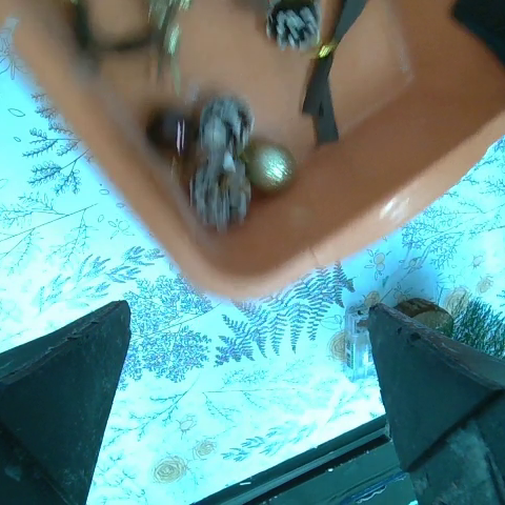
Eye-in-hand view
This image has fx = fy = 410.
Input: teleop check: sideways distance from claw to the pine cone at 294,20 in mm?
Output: right 30
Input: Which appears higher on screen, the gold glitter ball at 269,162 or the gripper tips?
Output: the gold glitter ball at 269,162
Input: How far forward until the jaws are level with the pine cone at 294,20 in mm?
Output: 226
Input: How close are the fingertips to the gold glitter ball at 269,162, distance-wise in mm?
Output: 176
